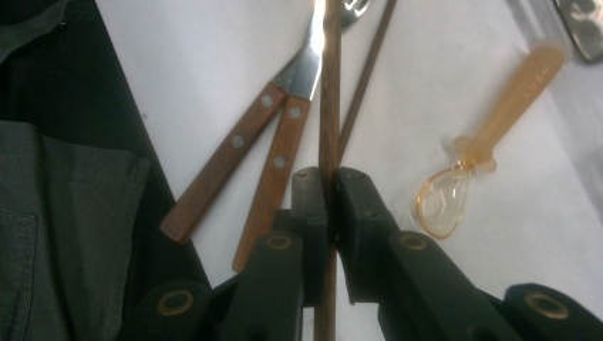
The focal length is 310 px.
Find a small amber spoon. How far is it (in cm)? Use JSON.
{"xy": [440, 198], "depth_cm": 17.5}
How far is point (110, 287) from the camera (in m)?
0.220
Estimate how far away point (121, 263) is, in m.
0.221
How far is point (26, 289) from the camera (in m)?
0.202
